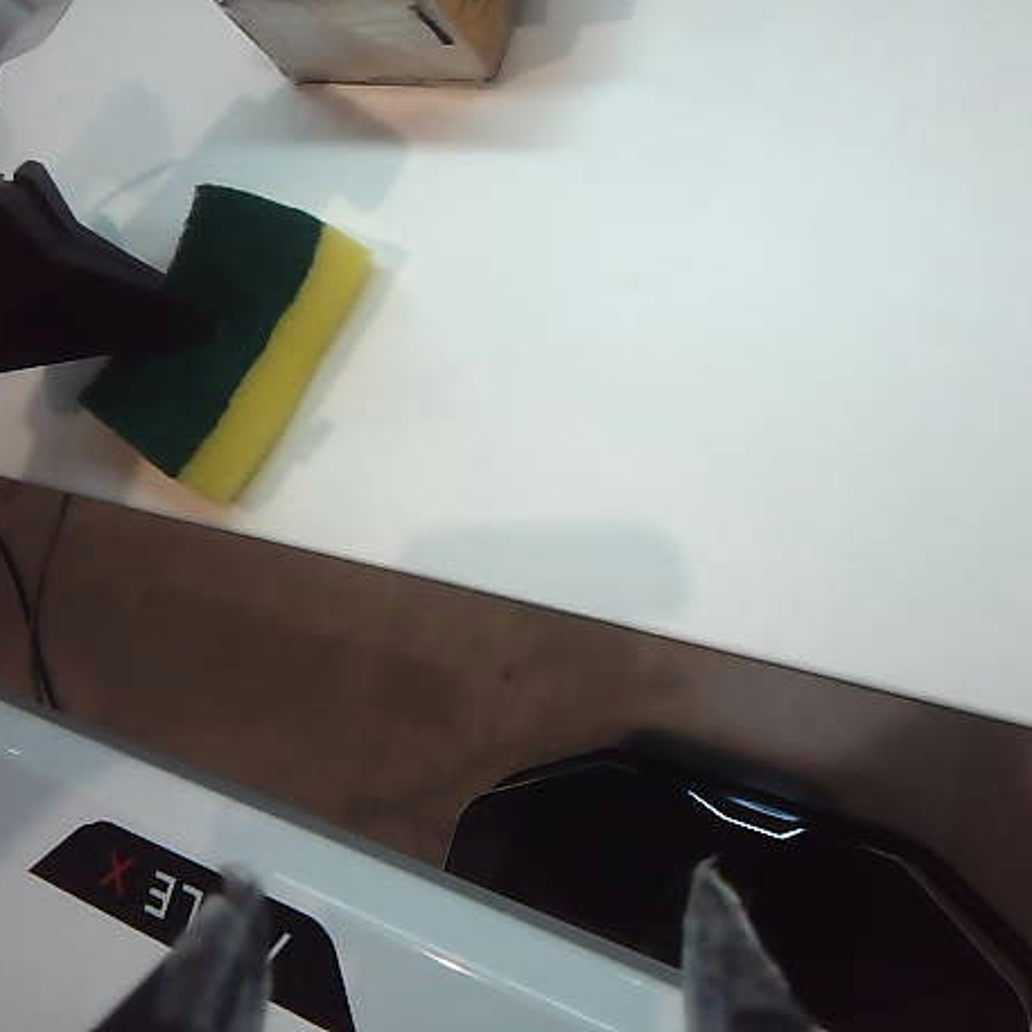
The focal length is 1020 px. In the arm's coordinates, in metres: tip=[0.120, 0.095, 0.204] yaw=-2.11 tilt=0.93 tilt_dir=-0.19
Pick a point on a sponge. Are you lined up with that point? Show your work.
Sponge: at (276, 276)
Where the gripper would land if it went straight down: (1026, 829)
Offset right in the image ~ -0.181 m
Offset up in the image ~ 0.181 m
Image right, in the arm's axes = (cos(yaw), sin(yaw)) = (cos(-2.11), sin(-2.11)) = (-0.513, -0.858)
Image up, in the arm's axes = (-sin(yaw), cos(yaw)) = (0.858, -0.513)
Move = offset right * image right + offset up * image up = -0.181 * (-0.513, -0.858) + 0.181 * (0.858, -0.513) = (0.248, 0.062) m
Goal = tip + move = (0.120, 0.095) + (0.248, 0.062) = (0.368, 0.157) m
Distance to move = sqrt(0.248**2 + 0.062**2) = 0.256 m
Lined up (within 0.02 m)? 0.256 >= 0.02, so no
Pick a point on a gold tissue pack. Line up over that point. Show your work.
Gold tissue pack: at (342, 16)
Where the gripper would land if it went straight down: (1026, 829)
Offset right in the image ~ -0.149 m
Offset up in the image ~ 0.265 m
Image right, in the arm's axes = (cos(yaw), sin(yaw)) = (cos(-2.11), sin(-2.11)) = (-0.513, -0.858)
Image up, in the arm's axes = (-sin(yaw), cos(yaw)) = (0.858, -0.513)
Move = offset right * image right + offset up * image up = -0.149 * (-0.513, -0.858) + 0.265 * (0.858, -0.513) = (0.304, -0.008) m
Goal = tip + move = (0.120, 0.095) + (0.304, -0.008) = (0.424, 0.087) m
Distance to move = sqrt(0.304**2 + (-0.008)**2) = 0.304 m
Lined up before moving (within 0.02 m)? 0.304 >= 0.02, so no
